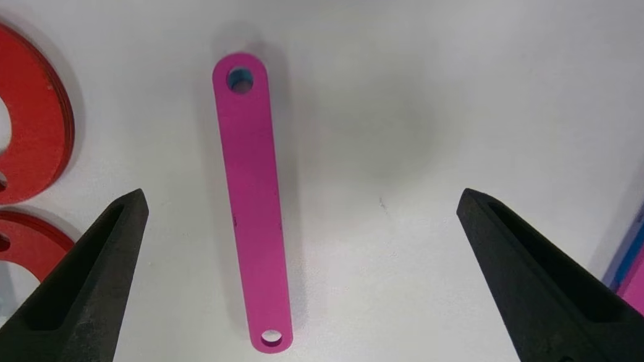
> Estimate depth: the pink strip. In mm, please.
160 mm
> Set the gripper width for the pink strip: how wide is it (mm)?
20 mm
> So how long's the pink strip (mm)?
131 mm
